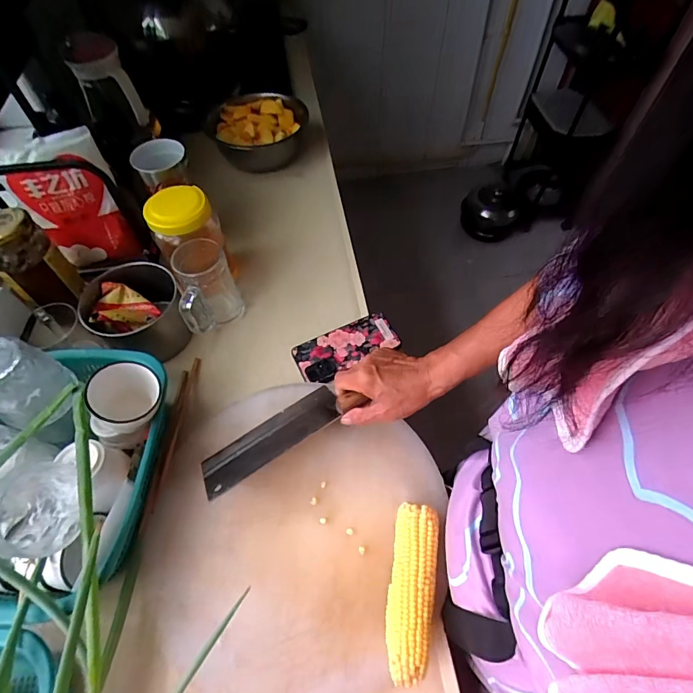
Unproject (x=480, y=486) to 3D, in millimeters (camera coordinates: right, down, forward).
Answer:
(133, 139, 405)

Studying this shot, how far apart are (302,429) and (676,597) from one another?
1.261ft

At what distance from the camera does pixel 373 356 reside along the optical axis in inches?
19.04

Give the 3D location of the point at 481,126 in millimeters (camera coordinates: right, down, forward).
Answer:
(778, -1264, 2337)

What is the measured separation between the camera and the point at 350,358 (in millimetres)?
643

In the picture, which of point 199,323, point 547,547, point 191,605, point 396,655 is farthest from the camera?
point 199,323

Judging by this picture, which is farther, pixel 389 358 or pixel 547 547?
pixel 389 358

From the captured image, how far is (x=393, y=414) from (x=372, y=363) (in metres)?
0.064

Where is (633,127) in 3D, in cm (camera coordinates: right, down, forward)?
(111.2, -84.9, 157.7)

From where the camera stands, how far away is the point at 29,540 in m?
0.430

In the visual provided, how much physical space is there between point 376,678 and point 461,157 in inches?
101.86

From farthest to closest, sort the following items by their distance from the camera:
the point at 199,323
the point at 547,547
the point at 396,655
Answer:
the point at 199,323
the point at 396,655
the point at 547,547

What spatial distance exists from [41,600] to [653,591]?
49.6 cm

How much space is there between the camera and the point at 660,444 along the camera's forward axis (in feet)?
0.616

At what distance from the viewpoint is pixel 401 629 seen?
1.330 feet

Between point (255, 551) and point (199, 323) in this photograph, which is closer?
point (255, 551)

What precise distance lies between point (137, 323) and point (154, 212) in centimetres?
16.8

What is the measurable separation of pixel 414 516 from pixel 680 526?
0.304m

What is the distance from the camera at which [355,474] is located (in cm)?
53.1

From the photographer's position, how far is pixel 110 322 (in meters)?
0.605

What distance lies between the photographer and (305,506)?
0.510 m

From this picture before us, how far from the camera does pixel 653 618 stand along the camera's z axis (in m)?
0.170

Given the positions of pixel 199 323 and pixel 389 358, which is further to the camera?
pixel 199 323
